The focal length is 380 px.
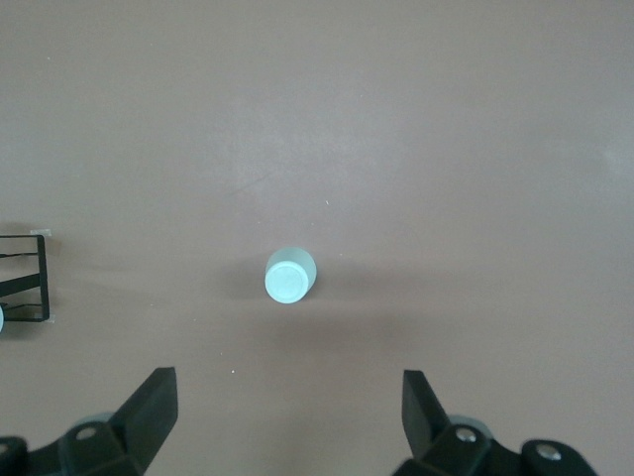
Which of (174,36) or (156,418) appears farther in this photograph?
(174,36)

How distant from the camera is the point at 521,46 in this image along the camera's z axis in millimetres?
543

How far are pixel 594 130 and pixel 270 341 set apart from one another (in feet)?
1.885

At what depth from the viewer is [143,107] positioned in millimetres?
553

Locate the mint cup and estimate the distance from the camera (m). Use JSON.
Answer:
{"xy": [291, 277], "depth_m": 0.497}

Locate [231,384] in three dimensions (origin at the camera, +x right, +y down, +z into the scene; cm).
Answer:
(-13.8, 22.7, 59.8)

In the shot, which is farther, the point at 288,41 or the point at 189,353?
the point at 189,353

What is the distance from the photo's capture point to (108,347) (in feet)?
1.942

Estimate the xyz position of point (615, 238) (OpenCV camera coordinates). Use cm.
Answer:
(44.7, -0.2, 57.3)

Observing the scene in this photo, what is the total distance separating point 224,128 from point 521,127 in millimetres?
433

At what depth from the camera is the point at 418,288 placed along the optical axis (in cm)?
58.2

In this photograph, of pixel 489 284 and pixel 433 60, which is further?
pixel 489 284

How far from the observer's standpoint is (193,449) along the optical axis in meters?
0.610

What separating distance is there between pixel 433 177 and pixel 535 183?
0.153m

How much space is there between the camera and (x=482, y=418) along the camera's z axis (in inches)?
23.77

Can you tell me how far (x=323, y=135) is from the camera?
55.7 centimetres

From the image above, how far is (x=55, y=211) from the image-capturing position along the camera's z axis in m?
0.569

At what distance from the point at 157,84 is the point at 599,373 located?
0.802 metres
